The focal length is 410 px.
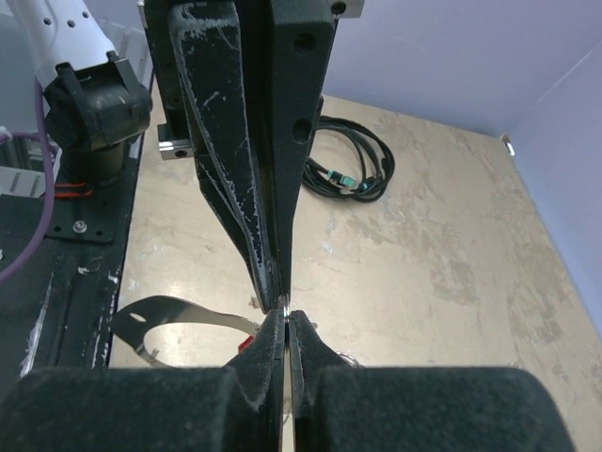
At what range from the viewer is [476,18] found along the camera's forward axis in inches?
26.85

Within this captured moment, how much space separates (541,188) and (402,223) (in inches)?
14.79

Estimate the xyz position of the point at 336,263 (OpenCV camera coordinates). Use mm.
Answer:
(46, 49, 539)

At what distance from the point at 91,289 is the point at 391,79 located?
620 millimetres

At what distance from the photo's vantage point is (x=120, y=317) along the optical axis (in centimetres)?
40.5

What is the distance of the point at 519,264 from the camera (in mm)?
675

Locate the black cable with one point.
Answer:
(348, 170)

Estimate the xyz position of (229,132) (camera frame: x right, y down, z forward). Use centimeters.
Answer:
(-2.6, -3.4, 14.7)

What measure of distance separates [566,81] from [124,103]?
81.1 centimetres

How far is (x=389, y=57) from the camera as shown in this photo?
0.725 meters

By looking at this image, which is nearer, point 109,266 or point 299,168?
point 299,168

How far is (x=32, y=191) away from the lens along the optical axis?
1.429 feet

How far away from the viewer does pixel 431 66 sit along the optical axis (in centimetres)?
74.8

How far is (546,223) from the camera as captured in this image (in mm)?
771

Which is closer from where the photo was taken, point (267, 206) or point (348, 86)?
point (267, 206)

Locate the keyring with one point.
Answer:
(169, 315)

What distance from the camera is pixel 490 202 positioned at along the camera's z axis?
29.11 inches

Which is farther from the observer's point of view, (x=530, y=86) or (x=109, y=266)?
(x=530, y=86)

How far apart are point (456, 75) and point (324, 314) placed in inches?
21.55
